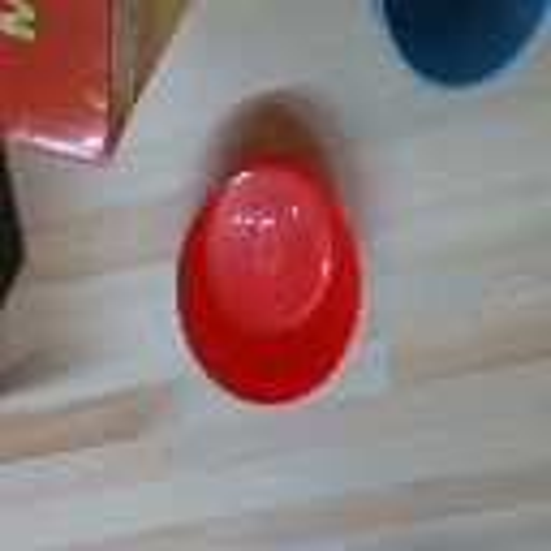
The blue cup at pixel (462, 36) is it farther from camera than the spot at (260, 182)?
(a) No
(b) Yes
a

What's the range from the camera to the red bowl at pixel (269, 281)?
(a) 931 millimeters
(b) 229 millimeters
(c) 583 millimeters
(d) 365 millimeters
d

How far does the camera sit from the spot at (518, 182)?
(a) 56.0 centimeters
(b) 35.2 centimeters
b

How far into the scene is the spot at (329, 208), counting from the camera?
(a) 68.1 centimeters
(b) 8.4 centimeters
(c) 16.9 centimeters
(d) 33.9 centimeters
d

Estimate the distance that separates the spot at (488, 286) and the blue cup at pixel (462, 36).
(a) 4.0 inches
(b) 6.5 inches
b

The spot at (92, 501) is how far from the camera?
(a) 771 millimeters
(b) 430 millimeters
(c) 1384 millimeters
b

